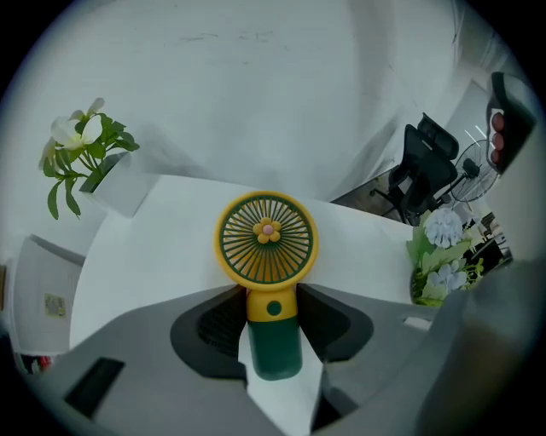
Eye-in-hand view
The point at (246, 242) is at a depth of 10.8 cm.
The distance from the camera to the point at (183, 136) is 21.3 cm.
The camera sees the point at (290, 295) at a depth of 9.6 cm.
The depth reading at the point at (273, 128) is 31.1 cm.
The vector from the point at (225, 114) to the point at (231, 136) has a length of 5.7 cm.
